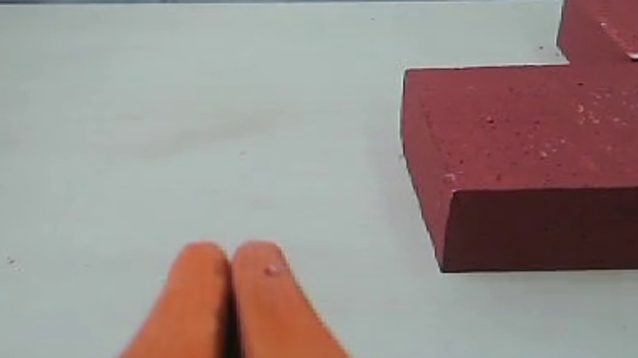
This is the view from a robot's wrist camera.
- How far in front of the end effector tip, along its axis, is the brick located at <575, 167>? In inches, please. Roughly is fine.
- About 10 in along the axis.
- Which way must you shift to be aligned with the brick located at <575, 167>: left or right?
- Right, judging by the image.
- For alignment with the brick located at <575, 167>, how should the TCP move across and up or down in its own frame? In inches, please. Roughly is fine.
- Shift 6 in to the right and 4 in down.
